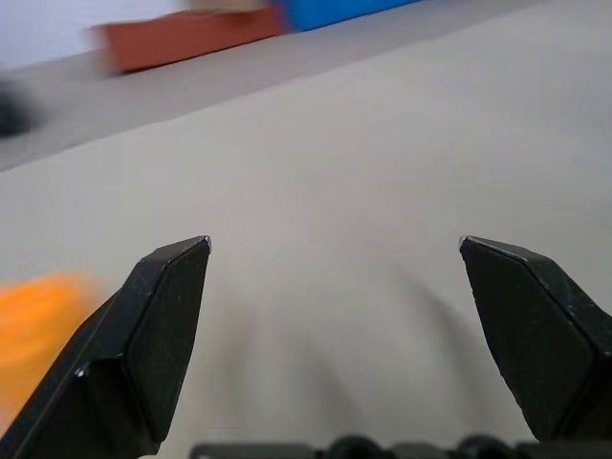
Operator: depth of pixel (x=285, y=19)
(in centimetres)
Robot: roughly 51.0 cm
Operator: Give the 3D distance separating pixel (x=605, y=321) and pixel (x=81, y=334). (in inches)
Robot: roughly 3.5 in
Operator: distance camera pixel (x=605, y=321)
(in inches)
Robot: roughly 2.5 in
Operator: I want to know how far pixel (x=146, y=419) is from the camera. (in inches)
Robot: roughly 2.5 in
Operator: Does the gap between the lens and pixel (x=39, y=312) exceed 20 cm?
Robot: no
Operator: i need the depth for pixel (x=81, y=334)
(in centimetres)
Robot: roughly 6.3 cm
